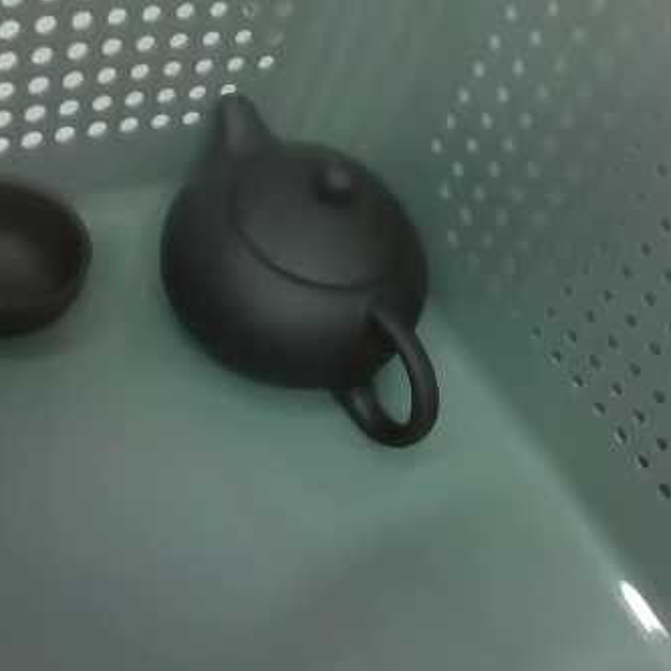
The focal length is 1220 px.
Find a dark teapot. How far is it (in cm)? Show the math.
Position in the image: (293, 258)
Endpoints: (176, 201), (415, 321)
Apparent size = √((415 − 176)² + (321 − 201)²) = 267 px
Real size ≈ 7.8 cm
Depth = focal length × real size ÷ apparent size = 1220 × 7.8 ÷ 267 = 35.6 cm
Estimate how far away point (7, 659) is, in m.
0.296
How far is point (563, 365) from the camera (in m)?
0.362
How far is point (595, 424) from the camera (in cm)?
36.0
